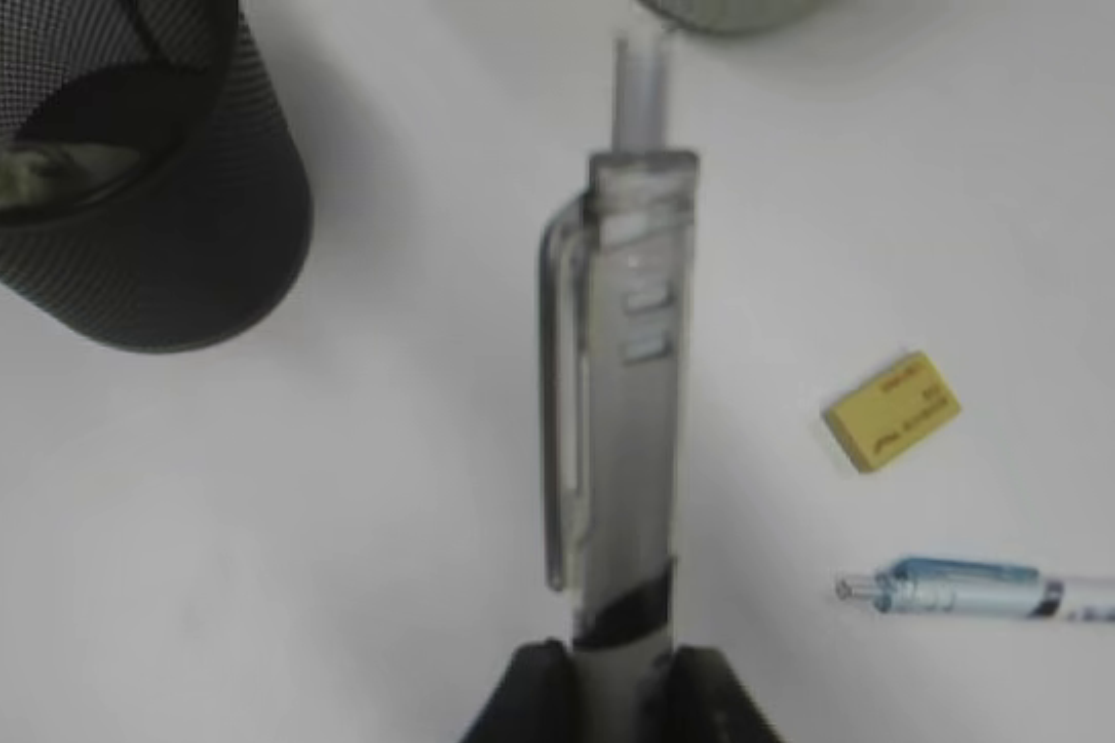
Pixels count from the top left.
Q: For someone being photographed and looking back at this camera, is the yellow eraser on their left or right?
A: Left.
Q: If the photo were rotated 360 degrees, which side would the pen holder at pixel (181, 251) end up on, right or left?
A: Left.
